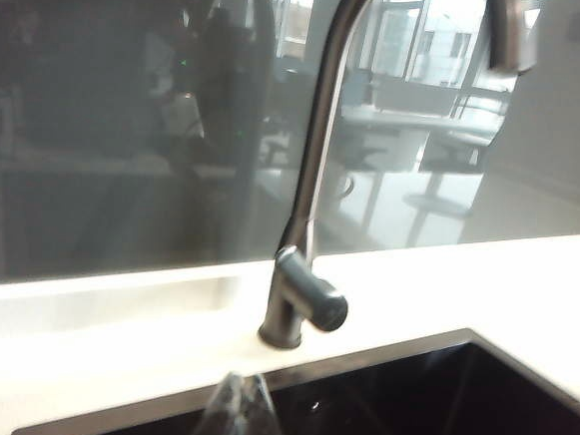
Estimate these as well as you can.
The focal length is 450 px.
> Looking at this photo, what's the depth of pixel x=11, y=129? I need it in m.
0.376 m
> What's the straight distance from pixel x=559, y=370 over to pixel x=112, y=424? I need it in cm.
47.6 cm
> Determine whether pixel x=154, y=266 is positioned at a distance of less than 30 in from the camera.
yes
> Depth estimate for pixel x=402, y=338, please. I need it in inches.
20.9 in
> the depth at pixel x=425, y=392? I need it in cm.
52.2 cm
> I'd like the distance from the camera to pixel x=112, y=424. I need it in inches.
13.3 in
